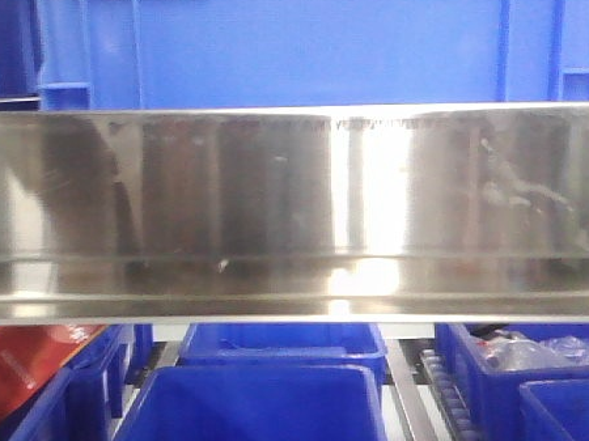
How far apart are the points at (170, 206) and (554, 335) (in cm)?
123.3
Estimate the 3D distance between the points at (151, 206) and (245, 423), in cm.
71.7
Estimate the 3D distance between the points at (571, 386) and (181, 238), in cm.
76.0
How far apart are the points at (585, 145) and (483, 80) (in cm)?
7.9
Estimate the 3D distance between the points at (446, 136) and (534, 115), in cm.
3.9
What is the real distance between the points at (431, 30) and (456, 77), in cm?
2.8
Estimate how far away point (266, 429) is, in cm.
96.3
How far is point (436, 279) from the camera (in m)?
0.333
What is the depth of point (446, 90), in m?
0.344
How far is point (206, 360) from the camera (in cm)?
97.8
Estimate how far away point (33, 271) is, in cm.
34.1
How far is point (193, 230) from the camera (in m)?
0.300
